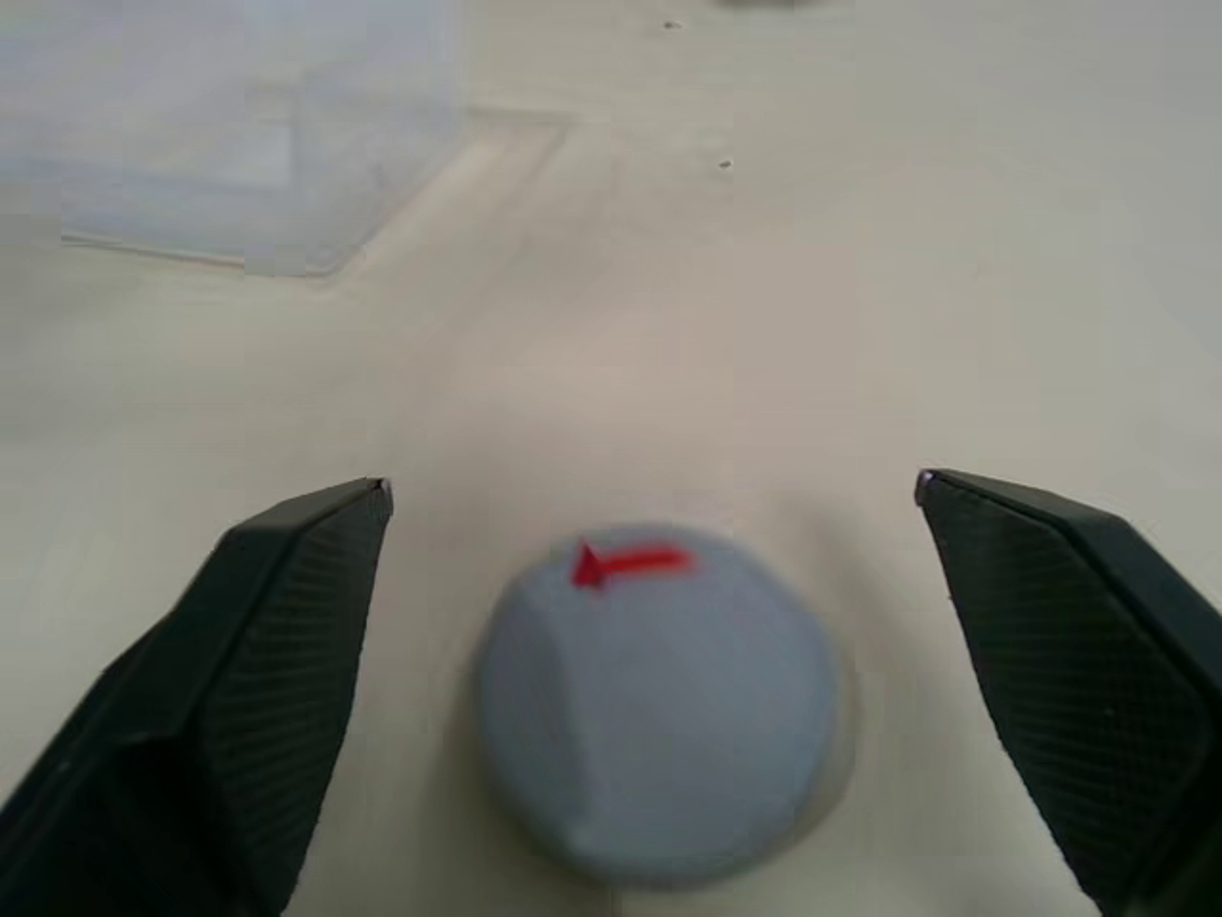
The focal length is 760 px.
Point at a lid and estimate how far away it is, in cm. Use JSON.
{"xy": [659, 702], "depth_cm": 9.9}
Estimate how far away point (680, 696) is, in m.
0.099
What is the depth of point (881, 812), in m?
0.096
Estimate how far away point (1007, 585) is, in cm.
8.2
